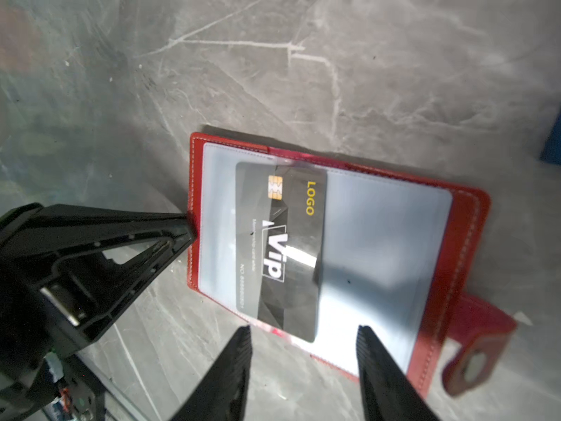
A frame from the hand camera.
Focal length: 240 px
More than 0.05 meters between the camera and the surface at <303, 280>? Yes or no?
yes
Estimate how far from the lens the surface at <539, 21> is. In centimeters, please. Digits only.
7.0
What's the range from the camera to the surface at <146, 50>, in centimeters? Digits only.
17.3
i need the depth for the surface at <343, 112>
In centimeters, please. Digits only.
10.9
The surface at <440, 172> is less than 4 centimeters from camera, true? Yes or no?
no
